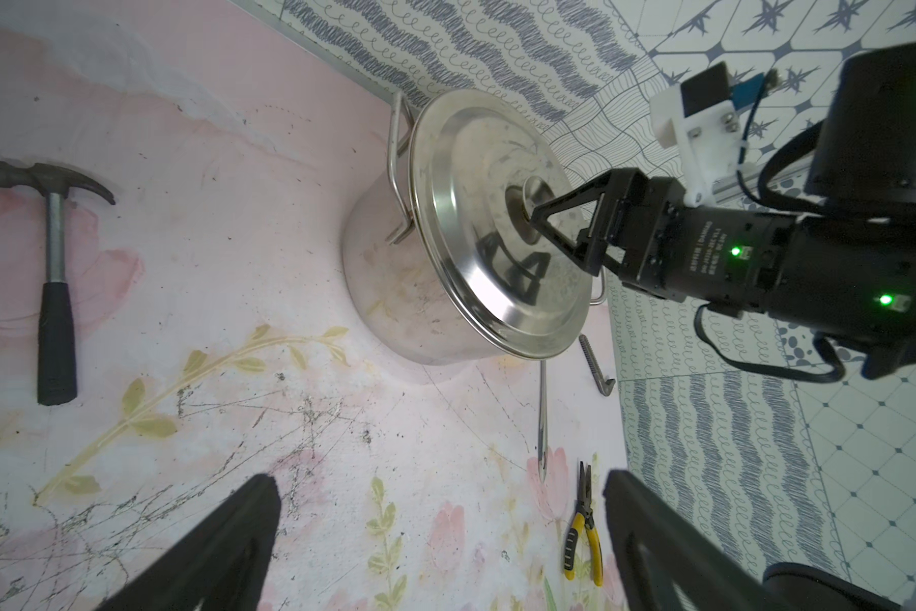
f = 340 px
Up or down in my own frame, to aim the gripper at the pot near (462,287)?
For pointing at the pot near (462,287), the required vertical shift in gripper coordinates is down.

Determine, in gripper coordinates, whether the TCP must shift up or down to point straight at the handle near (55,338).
To aim directly at the handle near (55,338), the end effector must shift, in its own frame, down.

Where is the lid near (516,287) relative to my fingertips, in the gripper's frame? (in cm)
The fingertips will meet the lid near (516,287) after a gripper-frame move of 6.7 cm to the right, 4.1 cm down and 21.3 cm forward.

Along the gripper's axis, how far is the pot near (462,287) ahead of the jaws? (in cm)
Approximately 18.9 cm.

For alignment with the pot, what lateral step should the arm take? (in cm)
Should be 1.8 cm to the right.

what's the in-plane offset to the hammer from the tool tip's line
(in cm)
It needs 29.6 cm to the left and 4.6 cm up.

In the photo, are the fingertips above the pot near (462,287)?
No.

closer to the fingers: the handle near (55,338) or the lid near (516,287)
the lid

